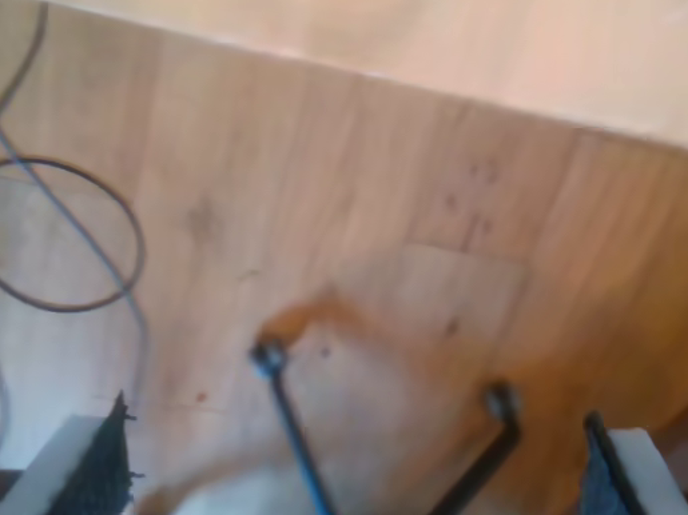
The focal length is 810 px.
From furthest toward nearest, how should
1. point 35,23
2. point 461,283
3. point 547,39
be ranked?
point 461,283 → point 35,23 → point 547,39

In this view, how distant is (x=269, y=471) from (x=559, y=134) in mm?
706

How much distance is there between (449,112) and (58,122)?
508 mm

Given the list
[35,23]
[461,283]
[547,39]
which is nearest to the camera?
[547,39]

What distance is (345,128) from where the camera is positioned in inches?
42.59

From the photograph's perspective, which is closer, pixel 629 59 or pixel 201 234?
pixel 629 59

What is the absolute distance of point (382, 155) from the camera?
1104 mm

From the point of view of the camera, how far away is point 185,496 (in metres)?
1.352

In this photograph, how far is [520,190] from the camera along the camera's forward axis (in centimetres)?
114.9

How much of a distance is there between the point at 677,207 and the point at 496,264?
28.2 centimetres

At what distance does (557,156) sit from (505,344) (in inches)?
12.32

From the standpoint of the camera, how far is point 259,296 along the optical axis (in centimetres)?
118.5

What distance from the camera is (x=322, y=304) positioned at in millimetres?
1201

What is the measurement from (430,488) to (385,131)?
65.4cm

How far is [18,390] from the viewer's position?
1.237 meters

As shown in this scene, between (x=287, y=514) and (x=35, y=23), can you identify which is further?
(x=287, y=514)

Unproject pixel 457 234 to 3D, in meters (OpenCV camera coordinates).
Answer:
(0.164, -0.034, 1.169)

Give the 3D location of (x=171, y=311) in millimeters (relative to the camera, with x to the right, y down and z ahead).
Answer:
(-249, 78, 1184)

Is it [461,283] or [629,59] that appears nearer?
[629,59]

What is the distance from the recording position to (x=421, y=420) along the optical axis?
1.329m

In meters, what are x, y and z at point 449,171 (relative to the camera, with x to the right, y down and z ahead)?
(0.147, -0.120, 1.124)

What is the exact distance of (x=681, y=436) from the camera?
134.0 cm

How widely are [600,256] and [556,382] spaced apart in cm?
23.3
